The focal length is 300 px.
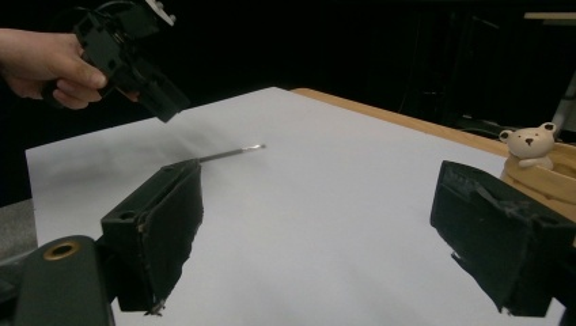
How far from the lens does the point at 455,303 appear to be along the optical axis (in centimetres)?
21.4

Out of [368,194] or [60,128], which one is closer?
[368,194]

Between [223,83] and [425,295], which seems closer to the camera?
[425,295]

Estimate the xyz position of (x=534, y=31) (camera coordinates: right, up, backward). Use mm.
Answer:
(1383, 732, -1643)

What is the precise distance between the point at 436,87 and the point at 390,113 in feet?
4.246

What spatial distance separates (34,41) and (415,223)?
43.9 cm

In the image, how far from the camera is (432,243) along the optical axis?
0.266 m

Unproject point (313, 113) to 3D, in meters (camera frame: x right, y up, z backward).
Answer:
(0.049, 0.093, -0.561)

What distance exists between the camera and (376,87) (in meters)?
1.667

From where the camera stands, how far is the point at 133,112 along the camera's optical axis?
106.7 cm

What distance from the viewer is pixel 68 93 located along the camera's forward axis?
1.100 feet

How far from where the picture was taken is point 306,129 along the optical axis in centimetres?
49.7

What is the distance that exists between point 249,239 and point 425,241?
0.163 m

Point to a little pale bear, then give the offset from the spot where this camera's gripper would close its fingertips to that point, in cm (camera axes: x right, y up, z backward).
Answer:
(531,146), offset (18.0, 1.9, -11.4)

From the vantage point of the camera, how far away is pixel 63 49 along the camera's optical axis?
1.051 ft

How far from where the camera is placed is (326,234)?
0.928 feet

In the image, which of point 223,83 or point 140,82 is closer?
point 140,82

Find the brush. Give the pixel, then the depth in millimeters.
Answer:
[231, 154], 431 millimeters

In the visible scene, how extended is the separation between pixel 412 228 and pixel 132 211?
0.272m
